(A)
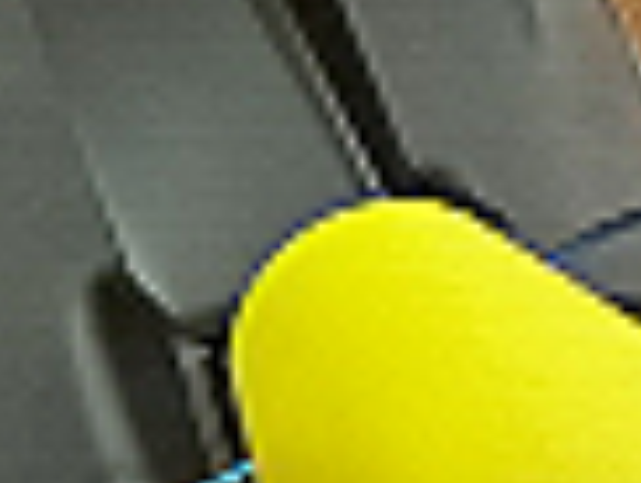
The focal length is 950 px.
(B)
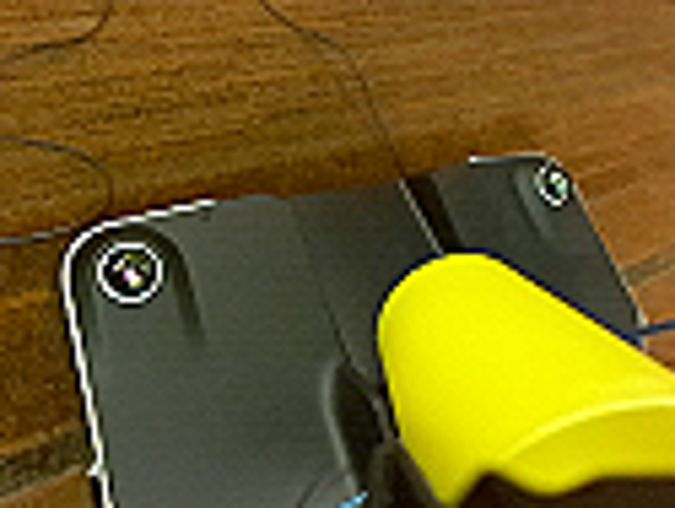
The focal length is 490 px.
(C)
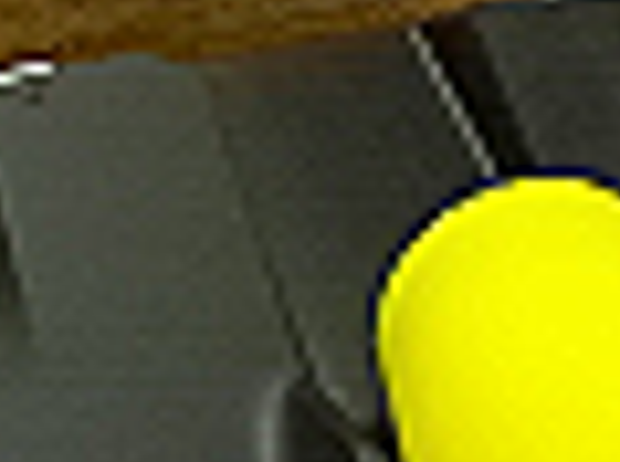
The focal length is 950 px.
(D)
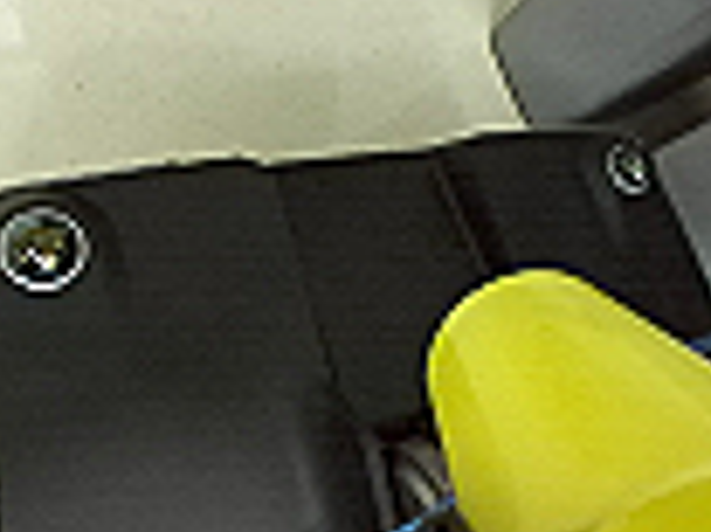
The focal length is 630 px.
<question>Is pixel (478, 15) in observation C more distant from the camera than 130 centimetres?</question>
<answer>no</answer>
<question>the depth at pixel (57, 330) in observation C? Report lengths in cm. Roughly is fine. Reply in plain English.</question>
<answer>It's 45 centimetres away.</answer>
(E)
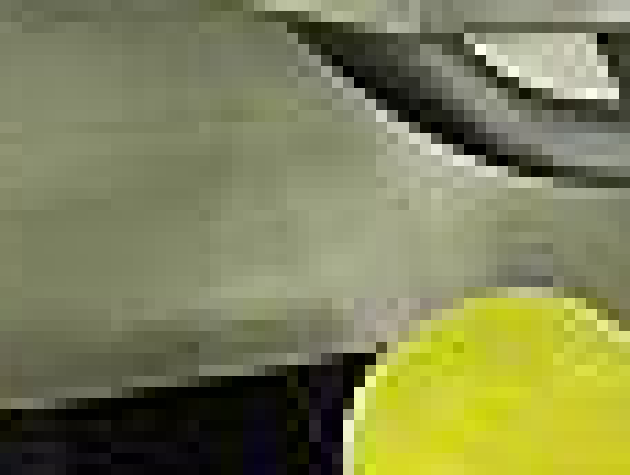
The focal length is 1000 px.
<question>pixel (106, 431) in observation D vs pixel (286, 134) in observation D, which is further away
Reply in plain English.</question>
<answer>That's pixel (286, 134) in observation D.</answer>
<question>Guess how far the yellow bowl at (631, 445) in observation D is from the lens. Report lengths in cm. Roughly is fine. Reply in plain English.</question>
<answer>15 centimetres, roughly.</answer>
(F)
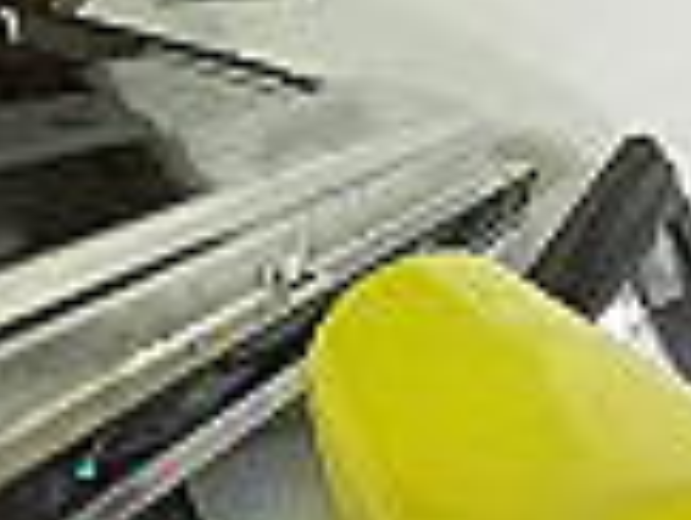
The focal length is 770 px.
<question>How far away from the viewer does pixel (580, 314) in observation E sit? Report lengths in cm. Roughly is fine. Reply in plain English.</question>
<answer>19 centimetres or so.</answer>
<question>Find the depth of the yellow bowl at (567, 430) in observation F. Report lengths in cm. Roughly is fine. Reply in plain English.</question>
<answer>10 centimetres or so.</answer>
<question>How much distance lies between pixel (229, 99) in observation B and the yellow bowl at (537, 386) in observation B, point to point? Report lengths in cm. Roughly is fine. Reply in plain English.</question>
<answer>About 81 centimetres, straight-line.</answer>
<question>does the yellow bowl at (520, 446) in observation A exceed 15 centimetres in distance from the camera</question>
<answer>no</answer>
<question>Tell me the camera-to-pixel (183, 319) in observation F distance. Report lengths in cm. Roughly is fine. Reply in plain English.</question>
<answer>I'd say 31 centimetres.</answer>
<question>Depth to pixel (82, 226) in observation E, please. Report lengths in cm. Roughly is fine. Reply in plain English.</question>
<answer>Somewhere near 89 centimetres.</answer>
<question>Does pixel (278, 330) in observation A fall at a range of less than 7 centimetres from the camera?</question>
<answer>no</answer>
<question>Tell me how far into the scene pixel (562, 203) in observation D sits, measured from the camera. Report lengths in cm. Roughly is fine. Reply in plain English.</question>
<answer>Somewhere near 59 centimetres.</answer>
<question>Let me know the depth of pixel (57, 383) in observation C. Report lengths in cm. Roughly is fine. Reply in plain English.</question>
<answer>Its depth is about 44 centimetres.</answer>
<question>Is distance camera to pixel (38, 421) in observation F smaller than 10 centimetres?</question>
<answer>no</answer>
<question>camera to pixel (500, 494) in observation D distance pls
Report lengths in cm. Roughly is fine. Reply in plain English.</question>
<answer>17 centimetres, roughly.</answer>
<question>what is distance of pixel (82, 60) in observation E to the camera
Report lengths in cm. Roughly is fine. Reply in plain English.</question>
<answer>Roughly 96 centimetres from the viewpoint.</answer>
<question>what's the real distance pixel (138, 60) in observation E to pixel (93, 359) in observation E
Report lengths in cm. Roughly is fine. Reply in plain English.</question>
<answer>Somewhere around 32 centimetres.</answer>
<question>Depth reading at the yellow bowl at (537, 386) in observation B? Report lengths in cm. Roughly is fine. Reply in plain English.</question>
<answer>I'd say 13 centimetres.</answer>
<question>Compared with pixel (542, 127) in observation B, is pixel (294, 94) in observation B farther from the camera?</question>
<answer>no</answer>
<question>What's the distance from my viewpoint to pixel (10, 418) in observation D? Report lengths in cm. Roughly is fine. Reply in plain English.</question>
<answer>39 centimetres or so.</answer>
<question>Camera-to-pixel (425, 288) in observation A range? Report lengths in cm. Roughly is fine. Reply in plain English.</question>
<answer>Around 14 centimetres.</answer>
